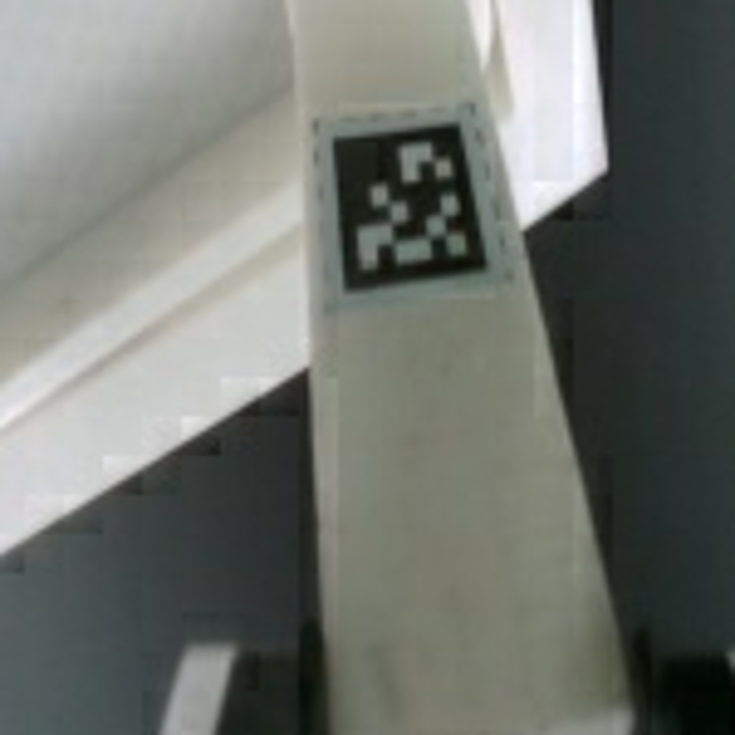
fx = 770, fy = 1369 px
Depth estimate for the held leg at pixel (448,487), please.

About 84 mm

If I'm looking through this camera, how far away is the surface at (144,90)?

About 201 mm

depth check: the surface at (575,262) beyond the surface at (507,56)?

Yes

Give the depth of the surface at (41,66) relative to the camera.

About 196 mm

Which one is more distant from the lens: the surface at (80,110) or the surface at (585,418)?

The surface at (585,418)

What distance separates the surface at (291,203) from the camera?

About 188 mm

